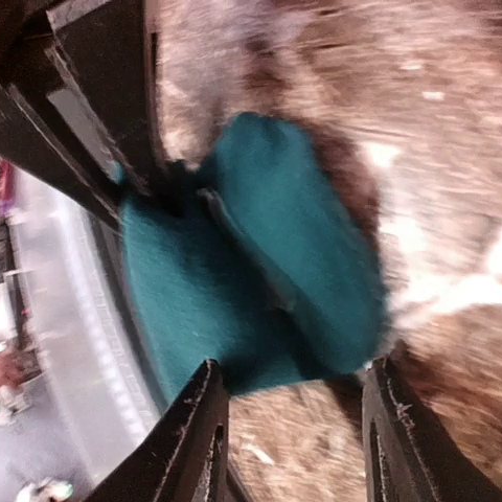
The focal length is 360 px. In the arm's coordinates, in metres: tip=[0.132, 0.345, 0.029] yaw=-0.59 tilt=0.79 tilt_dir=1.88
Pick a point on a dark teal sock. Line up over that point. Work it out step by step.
Dark teal sock: at (198, 281)
Where the gripper would land: (335, 358)
Gap right in the picture: about -0.031 m
Gap up in the picture: about 0.020 m
Picture right, in the arm's axes = (cos(yaw), sin(yaw)) = (cos(-0.59), sin(-0.59)) = (0.831, -0.556)
Picture up, in the arm's axes = (-sin(yaw), cos(yaw)) = (0.556, 0.831)
Move = gap right * picture right + gap up * picture up = -0.031 * (0.831, -0.556) + 0.020 * (0.556, 0.831) = (-0.015, 0.034) m
New position = tip + move = (0.132, 0.345) + (-0.015, 0.034) = (0.117, 0.379) m
Distance to move = sqrt((-0.015)^2 + 0.034^2) = 0.037 m
Lined up already (within 0.02 m)? 0.037 >= 0.02, so no
